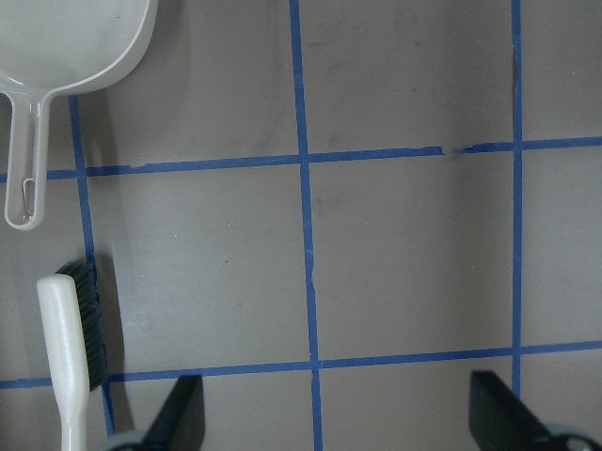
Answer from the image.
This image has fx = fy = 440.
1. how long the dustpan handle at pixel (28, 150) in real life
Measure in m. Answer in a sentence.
The true length of the dustpan handle at pixel (28, 150), not its pixel size, is 0.125 m.
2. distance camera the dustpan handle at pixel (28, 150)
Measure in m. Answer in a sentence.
The picture puts the dustpan handle at pixel (28, 150) at a depth of 0.397 m.
